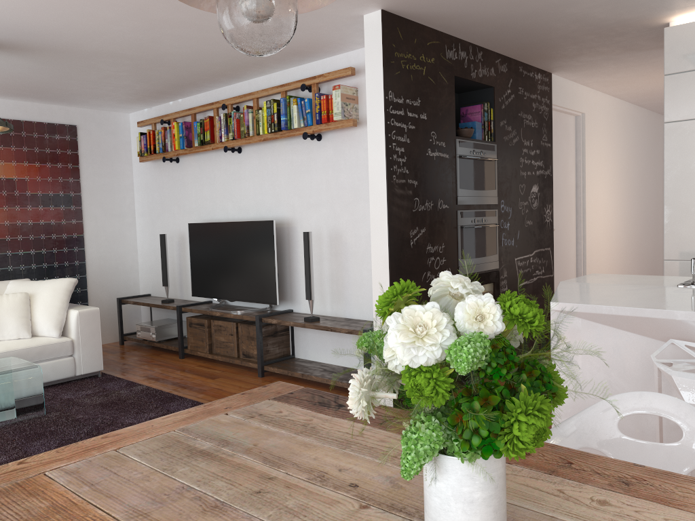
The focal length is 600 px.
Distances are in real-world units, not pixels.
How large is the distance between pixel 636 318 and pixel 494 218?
2339 millimetres

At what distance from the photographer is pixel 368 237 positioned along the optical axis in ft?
14.8

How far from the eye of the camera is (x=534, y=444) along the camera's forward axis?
2.80 ft

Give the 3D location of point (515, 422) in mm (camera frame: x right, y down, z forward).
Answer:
(233, 226, 836)

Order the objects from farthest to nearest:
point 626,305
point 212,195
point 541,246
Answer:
1. point 212,195
2. point 541,246
3. point 626,305

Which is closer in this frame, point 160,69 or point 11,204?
point 160,69

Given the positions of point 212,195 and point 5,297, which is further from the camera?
point 212,195

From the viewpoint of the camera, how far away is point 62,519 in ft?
3.61

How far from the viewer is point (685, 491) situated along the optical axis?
3.70 feet

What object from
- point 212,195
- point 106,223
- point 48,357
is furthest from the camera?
point 106,223

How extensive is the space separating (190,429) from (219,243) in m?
3.98

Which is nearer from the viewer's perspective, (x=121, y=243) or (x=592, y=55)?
(x=592, y=55)

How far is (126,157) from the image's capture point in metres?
6.65

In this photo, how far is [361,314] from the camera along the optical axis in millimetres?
4613

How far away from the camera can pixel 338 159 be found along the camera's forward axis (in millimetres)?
4653

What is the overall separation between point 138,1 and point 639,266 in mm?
6542

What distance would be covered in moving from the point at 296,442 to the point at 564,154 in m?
5.22

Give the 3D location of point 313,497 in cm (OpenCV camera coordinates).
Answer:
(-7, 45, 115)

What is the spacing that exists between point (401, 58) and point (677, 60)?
5.97 feet

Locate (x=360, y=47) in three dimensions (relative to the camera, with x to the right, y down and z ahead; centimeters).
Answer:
(10, -155, 438)

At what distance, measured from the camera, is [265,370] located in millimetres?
4887

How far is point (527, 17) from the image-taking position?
386cm

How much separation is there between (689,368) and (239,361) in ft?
12.2
